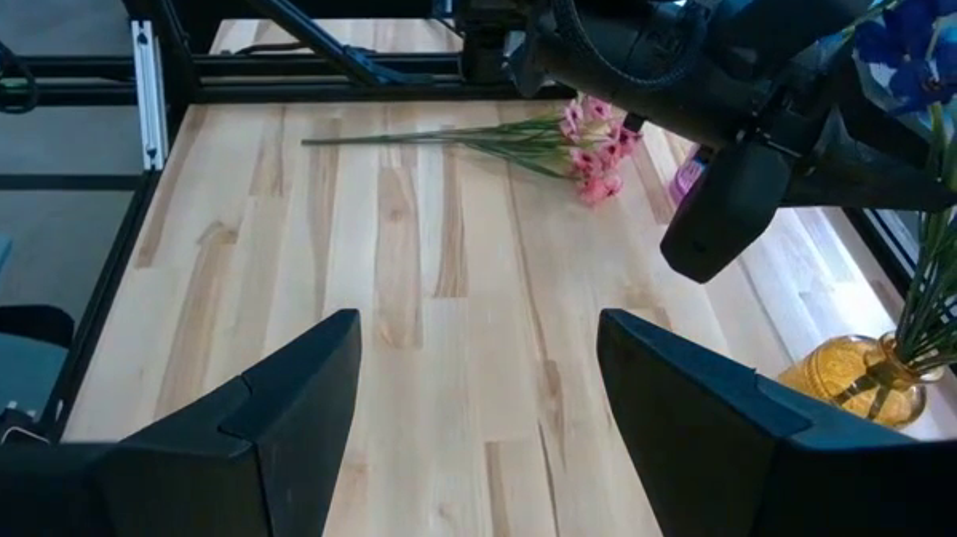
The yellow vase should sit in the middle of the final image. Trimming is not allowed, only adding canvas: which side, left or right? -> right
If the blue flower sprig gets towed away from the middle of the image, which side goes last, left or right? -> left
